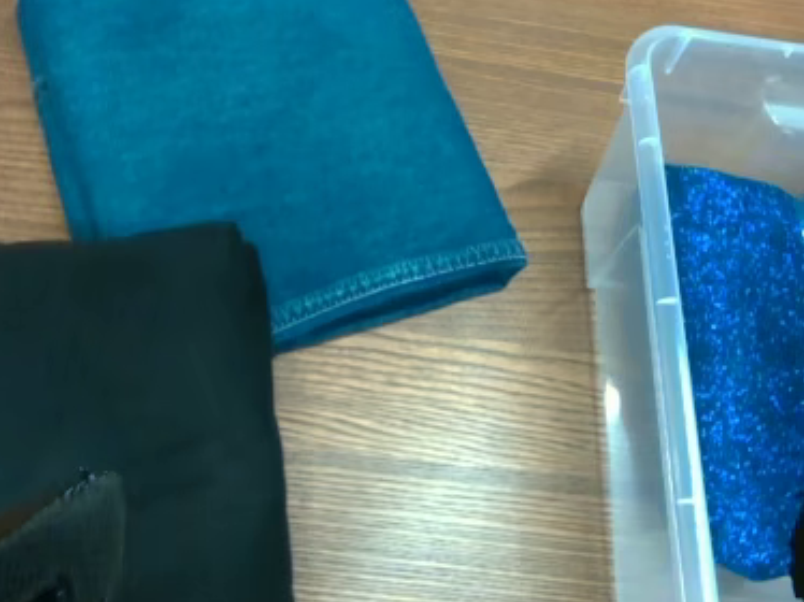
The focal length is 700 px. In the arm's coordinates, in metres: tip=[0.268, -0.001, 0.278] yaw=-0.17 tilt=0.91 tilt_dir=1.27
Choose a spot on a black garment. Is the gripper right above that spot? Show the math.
Black garment: at (110, 362)
Spot straight below the gripper: (354, 571)
Error right in the picture ≈ -0.115 m
Error up in the picture ≈ 0.081 m
Picture right, in the arm's axes = (cos(yaw), sin(yaw)) = (cos(-0.17), sin(-0.17)) = (0.986, -0.169)
Picture up, in the arm's axes = (-sin(yaw), cos(yaw)) = (0.169, 0.986)
Move = error right × picture right + error up × picture up = -0.115 × (0.986, -0.169) + 0.081 × (0.169, 0.986) = (-0.100, 0.099) m
Target = tip + move = (0.268, -0.001) + (-0.100, 0.099) = (0.168, 0.098) m
Distance to move = √((-0.100)² + 0.099²) = 0.141 m
Lined up (within 0.02 m)? 0.141 ≥ 0.02, so no
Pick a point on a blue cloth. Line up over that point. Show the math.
Blue cloth: at (243, 99)
Spot straight below the gripper: (354, 571)
Error right in the picture ≈ -0.080 m
Error up in the picture ≈ 0.241 m
Picture right, in the arm's axes = (cos(yaw), sin(yaw)) = (cos(-0.17), sin(-0.17)) = (0.986, -0.169)
Picture up, in the arm's axes = (-sin(yaw), cos(yaw)) = (0.169, 0.986)
Move = error right × picture right + error up × picture up = -0.080 × (0.986, -0.169) + 0.241 × (0.169, 0.986) = (-0.038, 0.251) m
Target = tip + move = (0.268, -0.001) + (-0.038, 0.251) = (0.230, 0.250) m
Distance to move = √((-0.038)² + 0.251²) = 0.254 m
Lined up before moving (within 0.02 m)? 0.254 ≥ 0.02, so no
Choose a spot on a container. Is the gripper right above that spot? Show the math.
Container: at (798, 115)
Spot straight below the gripper: (354, 571)
Error right in the picture ≈ 0.229 m
Error up in the picture ≈ 0.236 m
Picture right, in the arm's axes = (cos(yaw), sin(yaw)) = (cos(-0.17), sin(-0.17)) = (0.986, -0.169)
Picture up, in the arm's axes = (-sin(yaw), cos(yaw)) = (0.169, 0.986)
Move = error right × picture right + error up × picture up = 0.229 × (0.986, -0.169) + 0.236 × (0.169, 0.986) = (0.266, 0.194) m
Target = tip + move = (0.268, -0.001) + (0.266, 0.194) = (0.534, 0.193) m
Distance to move = √(0.266² + 0.194²) = 0.329 m
Lined up (within 0.02 m)? 0.329 ≥ 0.02, so no
